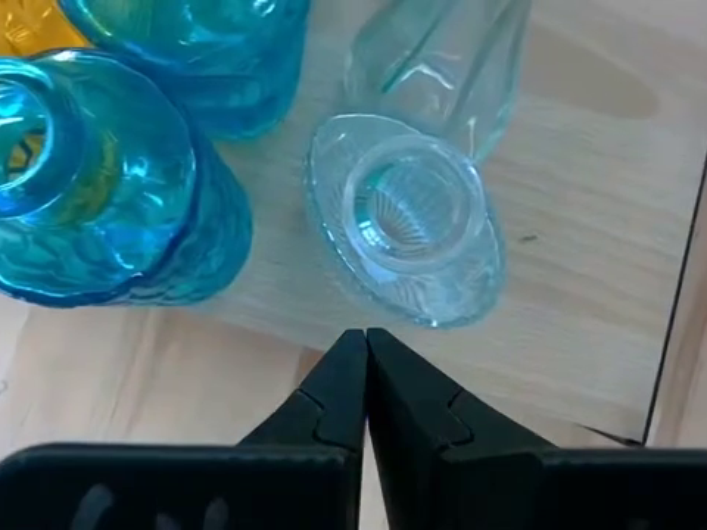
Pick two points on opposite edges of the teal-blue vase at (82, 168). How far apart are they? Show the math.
Real size ≈ 5.7 cm
Opposite edges: (79, 50), (86, 303)
Apparent size = √((86 - 79)² + (303 - 50)²) = 253 px
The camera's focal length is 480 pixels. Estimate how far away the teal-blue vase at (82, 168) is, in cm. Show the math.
Distance = focal length · real size / apparent size = 480 · 5.7 / 253 = 10.8 cm
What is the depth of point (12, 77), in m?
0.091
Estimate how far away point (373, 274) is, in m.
0.116
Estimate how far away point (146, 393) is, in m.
0.233
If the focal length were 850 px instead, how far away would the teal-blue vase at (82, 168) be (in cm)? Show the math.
Distance = focal length · real size / apparent size = 850 · 5.7 / 253 = 19.2 cm
